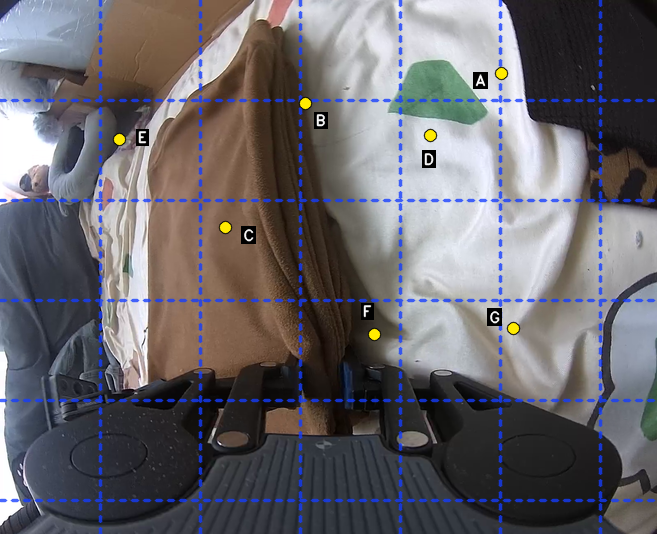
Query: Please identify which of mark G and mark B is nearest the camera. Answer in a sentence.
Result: Looking at mark G and mark B, what sits nearer the lens is mark G.
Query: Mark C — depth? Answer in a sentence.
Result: The distance between the lens and mark C is 21 centimeters.
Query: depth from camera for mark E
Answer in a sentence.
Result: The photo places mark E at a depth of 58 centimeters.
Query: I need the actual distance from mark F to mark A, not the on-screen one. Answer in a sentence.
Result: The direct distance between mark F and mark A works out to 15 centimeters.
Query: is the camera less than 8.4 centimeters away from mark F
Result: No
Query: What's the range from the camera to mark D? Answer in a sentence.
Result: The distance between the camera and mark D comes out to 14 centimeters.
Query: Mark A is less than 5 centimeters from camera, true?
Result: No
